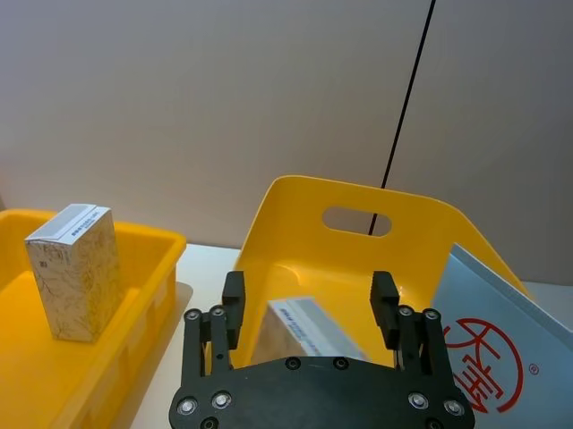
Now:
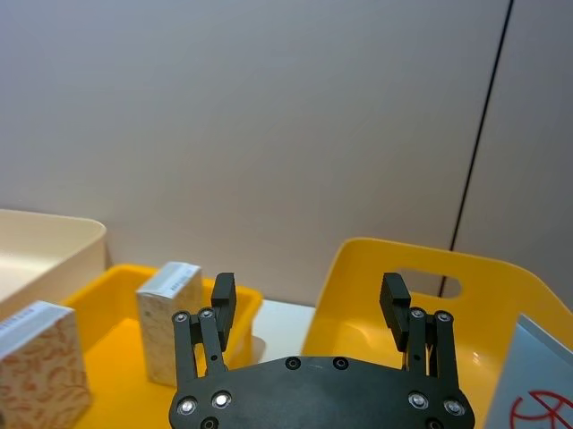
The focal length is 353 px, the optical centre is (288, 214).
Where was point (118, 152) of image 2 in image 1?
out of view
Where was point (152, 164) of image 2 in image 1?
[44, 88]
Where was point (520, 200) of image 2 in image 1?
[450, 137]
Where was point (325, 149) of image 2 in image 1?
[254, 76]
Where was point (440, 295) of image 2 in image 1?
[370, 233]
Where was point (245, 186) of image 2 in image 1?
[163, 117]
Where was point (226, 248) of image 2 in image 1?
[145, 189]
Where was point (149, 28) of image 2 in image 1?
out of view
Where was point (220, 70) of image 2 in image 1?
out of view
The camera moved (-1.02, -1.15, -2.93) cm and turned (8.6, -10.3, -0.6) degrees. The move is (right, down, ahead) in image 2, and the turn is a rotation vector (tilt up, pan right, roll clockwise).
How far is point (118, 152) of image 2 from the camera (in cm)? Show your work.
Match in image 1: out of view, so can't triangulate
Depth by eye ≈ 45.2 cm
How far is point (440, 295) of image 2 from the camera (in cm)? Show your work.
Match in image 1: (370, 233)
Lens distortion: small
Without the rotation = (370, 233) rotated by (-8.6, 10.3, 0.6) degrees = (443, 291)
Parallax in y = 291 - 295 = -4 px, too small to triangulate
Depth by eye ≈ 44.0 cm
